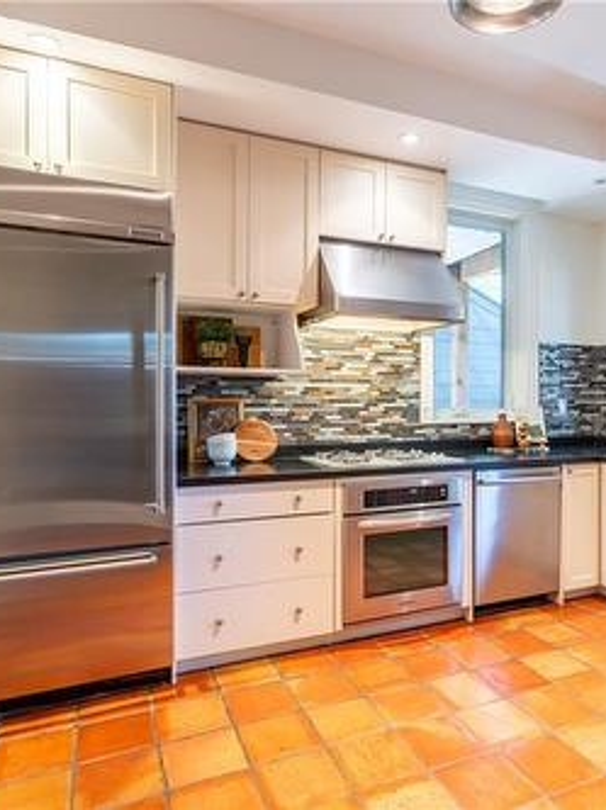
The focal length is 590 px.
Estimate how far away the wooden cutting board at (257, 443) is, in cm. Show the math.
Edges: (256, 417), (256, 463)
True size ≈ 24.2 cm
Size in pixels = 463 − 417 = 46 px
Distance from the camera = focal length × true size / size in pixels = 590 × 24.2 / 46 = 310.4 cm
